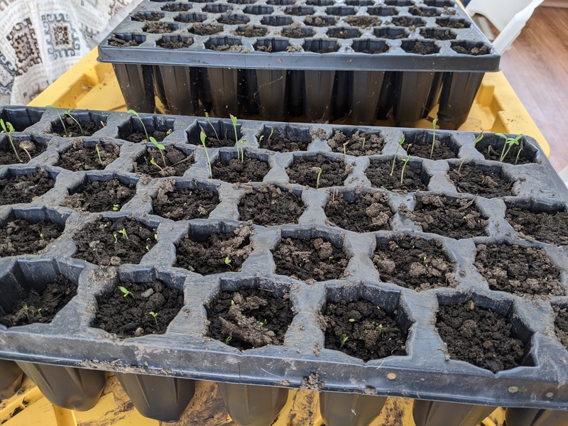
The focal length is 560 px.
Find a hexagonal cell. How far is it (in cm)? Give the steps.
Pixel: (483, 332)
Edge pixels: (439, 309), (533, 361)
Span in pixels = sqrt((533 - 439)^2 + (361 - 309)^2) = 107 px
Physical span: about 4.9 cm
Depth = focal length * physical span / span in pixels = 560 * 4.9 / 107 = 25.6 cm
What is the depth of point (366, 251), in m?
0.288
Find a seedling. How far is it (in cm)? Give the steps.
Pixel: (433, 135)
Edge pixels: (431, 158), (434, 118)
Span in pixels = sqrt((434 - 431)^2 + (158 - 118)^2) = 40 px
Physical span: about 2.5 cm
Depth = focal length * physical span / span in pixels = 560 * 2.5 / 40 = 35.0 cm
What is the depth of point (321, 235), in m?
0.301
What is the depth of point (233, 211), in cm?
30.8
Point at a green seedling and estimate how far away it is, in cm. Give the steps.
Pixel: (206, 153)
Edge pixels: (200, 126), (211, 178)
Span in pixels = sqrt((211 - 200)^2 + (178 - 126)^2) = 53 px
Physical span: about 3.2 cm
Depth = focal length * physical span / span in pixels = 560 * 3.2 / 53 = 33.8 cm
